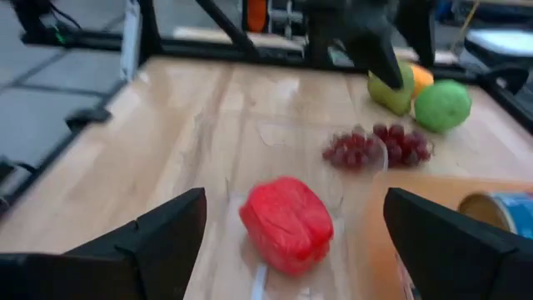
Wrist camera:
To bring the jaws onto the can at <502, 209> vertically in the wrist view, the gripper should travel 2.9in down.
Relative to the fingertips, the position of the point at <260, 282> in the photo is lower.
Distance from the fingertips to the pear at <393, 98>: 16.6in.
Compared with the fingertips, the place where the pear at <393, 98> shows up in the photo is higher.
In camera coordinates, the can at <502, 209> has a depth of 9.1in.
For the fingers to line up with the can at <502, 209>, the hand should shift 7.6in right.
